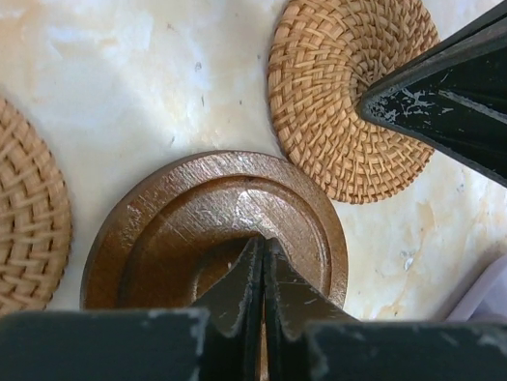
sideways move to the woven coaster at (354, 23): right by 0.039 m
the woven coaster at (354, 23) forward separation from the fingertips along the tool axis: 0.082 m
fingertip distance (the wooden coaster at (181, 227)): 0.035 m
